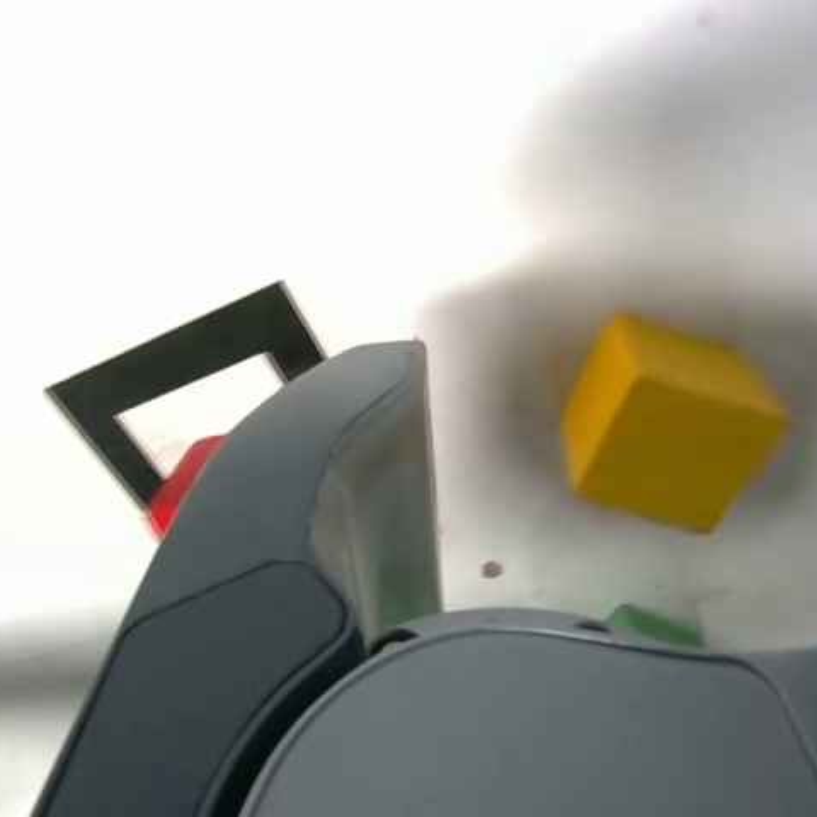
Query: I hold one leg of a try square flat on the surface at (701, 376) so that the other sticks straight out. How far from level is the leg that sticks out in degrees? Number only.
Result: 1
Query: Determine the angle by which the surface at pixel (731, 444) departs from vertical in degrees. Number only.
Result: 88
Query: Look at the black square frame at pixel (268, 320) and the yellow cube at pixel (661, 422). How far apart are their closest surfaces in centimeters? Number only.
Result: 7.5
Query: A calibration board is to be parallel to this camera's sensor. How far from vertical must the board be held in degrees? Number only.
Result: 59
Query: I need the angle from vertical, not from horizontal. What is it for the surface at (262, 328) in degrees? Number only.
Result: 89
